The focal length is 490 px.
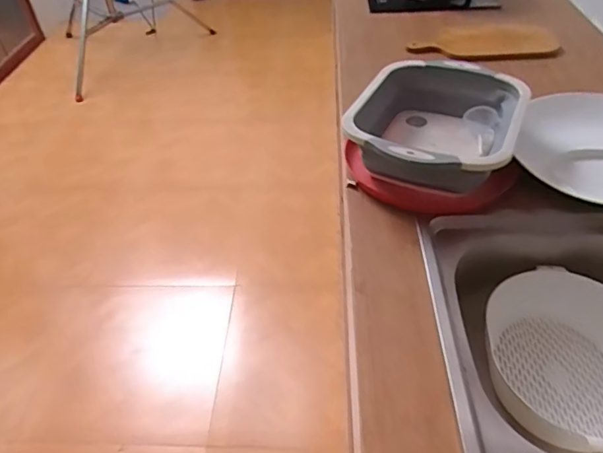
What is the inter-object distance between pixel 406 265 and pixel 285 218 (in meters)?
1.36

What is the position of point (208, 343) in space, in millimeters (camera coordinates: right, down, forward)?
(-322, 405, 1688)

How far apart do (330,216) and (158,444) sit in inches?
40.88

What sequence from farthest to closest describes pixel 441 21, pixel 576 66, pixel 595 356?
pixel 441 21 → pixel 576 66 → pixel 595 356

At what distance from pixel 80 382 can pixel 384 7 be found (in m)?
1.56

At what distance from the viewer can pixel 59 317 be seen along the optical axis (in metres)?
1.75

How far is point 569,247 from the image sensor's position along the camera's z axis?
810mm

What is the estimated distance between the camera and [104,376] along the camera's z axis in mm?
1634

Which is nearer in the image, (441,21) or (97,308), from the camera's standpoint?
(441,21)

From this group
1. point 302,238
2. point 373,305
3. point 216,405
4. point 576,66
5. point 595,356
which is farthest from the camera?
point 302,238

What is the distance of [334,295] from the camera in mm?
1695

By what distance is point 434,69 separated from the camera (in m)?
0.96

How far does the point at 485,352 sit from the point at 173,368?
1.16 meters

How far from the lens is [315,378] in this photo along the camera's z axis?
153.2 centimetres

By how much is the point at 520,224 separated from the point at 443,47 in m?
0.62

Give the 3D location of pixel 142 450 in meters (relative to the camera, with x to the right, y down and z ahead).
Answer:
(-0.474, 0.666, 1.445)

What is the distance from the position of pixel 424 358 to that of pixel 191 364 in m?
1.18

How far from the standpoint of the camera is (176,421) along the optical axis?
1496 millimetres

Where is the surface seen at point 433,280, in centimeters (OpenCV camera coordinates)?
(19.8, 8.2, 72.9)

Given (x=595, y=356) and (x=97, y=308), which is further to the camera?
(x=97, y=308)

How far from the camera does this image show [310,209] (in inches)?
81.83

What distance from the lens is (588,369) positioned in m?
0.80

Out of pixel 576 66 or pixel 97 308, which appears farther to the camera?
pixel 97 308
